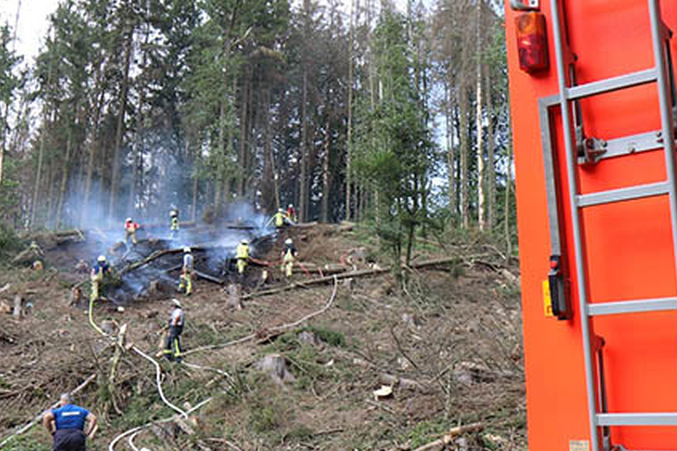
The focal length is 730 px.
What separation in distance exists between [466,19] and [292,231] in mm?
11073

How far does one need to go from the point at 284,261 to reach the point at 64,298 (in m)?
6.03

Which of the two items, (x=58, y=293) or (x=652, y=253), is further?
(x=58, y=293)

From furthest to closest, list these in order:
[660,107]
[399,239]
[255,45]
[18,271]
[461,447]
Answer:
[255,45] → [18,271] → [399,239] → [461,447] → [660,107]

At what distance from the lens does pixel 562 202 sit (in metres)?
2.61

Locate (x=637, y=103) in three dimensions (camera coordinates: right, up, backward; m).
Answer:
(0.99, 0.40, -2.50)

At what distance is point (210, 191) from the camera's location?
133 ft

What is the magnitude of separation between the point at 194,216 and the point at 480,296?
25.1 metres

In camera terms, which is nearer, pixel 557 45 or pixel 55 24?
pixel 557 45

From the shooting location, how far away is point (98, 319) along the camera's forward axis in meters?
17.7

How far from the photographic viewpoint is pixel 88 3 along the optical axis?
4038 centimetres

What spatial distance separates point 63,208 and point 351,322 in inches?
1315

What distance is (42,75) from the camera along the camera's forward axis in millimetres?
43044

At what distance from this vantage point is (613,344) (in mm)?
2421

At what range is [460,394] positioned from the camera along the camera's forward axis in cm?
889

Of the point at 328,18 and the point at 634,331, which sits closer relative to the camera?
the point at 634,331

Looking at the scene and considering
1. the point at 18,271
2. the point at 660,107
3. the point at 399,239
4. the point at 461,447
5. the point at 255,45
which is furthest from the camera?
the point at 255,45

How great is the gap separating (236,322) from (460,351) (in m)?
7.17

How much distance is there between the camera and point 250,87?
133 ft

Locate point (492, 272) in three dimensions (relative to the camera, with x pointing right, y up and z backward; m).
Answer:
(3.87, -1.20, -18.49)

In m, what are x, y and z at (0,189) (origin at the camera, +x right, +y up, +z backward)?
(-13.03, 1.37, -28.14)

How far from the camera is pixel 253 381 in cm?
1160

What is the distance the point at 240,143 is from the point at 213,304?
846 inches
